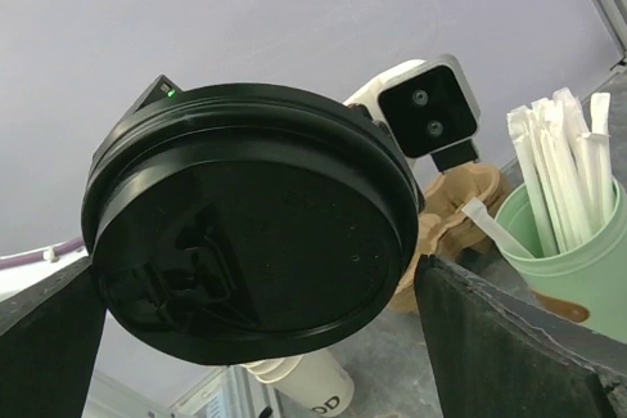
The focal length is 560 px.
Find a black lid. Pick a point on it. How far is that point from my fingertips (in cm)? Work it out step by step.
Where the fingertips would meet: at (259, 266), depth ≈ 15.0 cm
Black lid: at (251, 198), depth ≈ 12.0 cm
Ahead = object depth − fingertip depth = 12.0 − 15.0 = -3.0 cm
Right of the fingertips ≈ -0.2 cm
Down from the fingertips ≈ -1.8 cm
Total distance = √(ahead² + right² + down²) = √((-3.0)² + (-0.2)² + (-1.8)²) = 3.5 cm
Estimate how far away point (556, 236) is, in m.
0.488
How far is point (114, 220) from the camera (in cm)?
12.2
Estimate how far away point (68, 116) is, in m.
0.740
